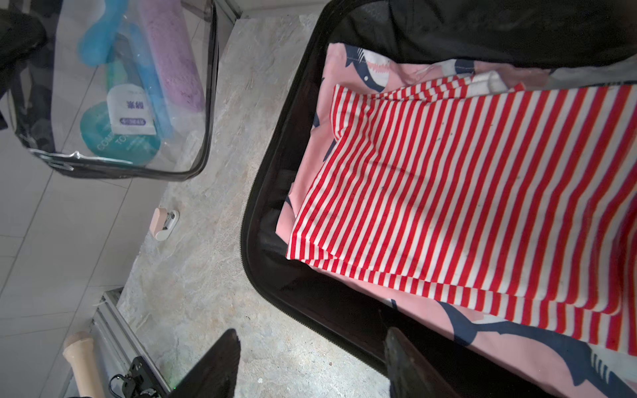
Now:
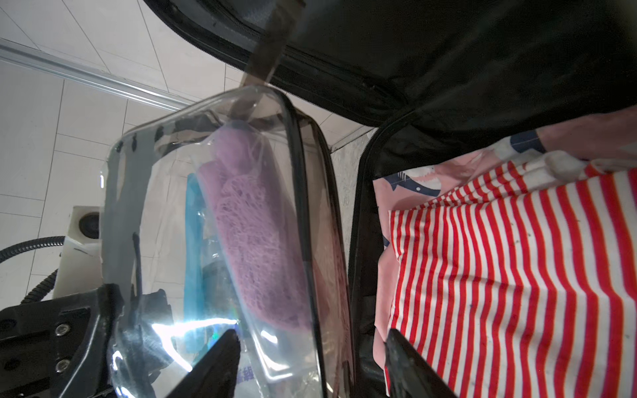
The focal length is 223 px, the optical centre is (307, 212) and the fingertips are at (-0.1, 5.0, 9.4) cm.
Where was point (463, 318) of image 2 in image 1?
[374, 196]
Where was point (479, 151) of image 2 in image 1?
[426, 65]
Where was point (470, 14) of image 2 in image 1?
out of view
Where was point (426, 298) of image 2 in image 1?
[351, 175]
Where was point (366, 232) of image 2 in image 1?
[303, 100]
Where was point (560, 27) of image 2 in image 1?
out of view
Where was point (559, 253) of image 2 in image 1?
[466, 149]
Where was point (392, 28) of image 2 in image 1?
out of view
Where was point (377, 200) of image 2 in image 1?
[325, 70]
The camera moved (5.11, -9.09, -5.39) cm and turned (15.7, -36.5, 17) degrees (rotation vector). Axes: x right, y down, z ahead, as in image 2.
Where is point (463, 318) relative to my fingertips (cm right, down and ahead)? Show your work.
Same point in image 1: (374, 196)
Lens distortion: small
Without the rotation = (374, 196) rotated by (-15.7, 36.5, -17) degrees = (601, 207)
Disparity in x = 601 - 463 = 138 px
Pixels from centre = 601 - 307 = 294 px
Depth = (focal length * move right - pixels from centre * move ahead) / disparity = (223 * 5.11 - 294 * (-5.39)) / 138 = (1139.53 - (-1584.66)) / 138 = 2724.19 / 138 = 19.7 cm
Right of the camera ~ 13.9 cm
Down from the camera ~ 8.7 cm
From the fingertips = (right, down, depth) - fingertips = (13.9, 8.7, 19.7) - (-0.1, 5.0, 9.4) = (14.0, 3.7, 10.3) cm
If I closed now, would that point be between the fingertips? no
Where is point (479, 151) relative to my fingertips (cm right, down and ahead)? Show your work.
Same point in image 1: (426, 65)
Lens distortion: small
Without the rotation = (426, 65) rotated by (-15.7, 36.5, -17) degrees = (592, 11)
Disparity in y = 11 - 151 = -140 px
Pixels from centre = 11 - 212 = -201 px
Depth = (focal length * move down - pixels from centre * move ahead) / disparity = (223 * (-9.09) - (-201) * (-5.39)) / (-140) = (-2027.07 - 1083.39) / (-140) = -3110.46 / (-140) = 22.2 cm
Right of the camera ~ 17.2 cm
Down from the camera ~ -5.8 cm
From the fingertips = (right, down, depth) - fingertips = (17.2, -5.8, 22.2) - (-0.1, 5.0, 9.4) = (17.3, -10.8, 12.8) cm
If I closed now, would that point be between the fingertips? no
